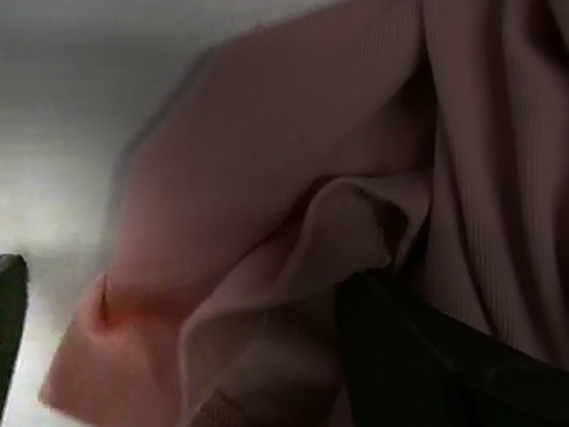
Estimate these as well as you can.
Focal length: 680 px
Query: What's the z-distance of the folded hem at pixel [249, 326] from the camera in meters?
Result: 0.136 m
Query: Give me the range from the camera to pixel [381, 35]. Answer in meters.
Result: 0.118 m
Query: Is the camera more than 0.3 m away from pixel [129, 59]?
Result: no
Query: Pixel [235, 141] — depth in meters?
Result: 0.123 m
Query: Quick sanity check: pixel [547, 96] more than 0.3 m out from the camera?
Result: no
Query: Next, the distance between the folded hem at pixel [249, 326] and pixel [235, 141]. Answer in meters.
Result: 0.038 m
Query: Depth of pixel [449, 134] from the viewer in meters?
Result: 0.116 m
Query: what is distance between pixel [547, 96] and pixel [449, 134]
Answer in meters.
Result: 0.016 m
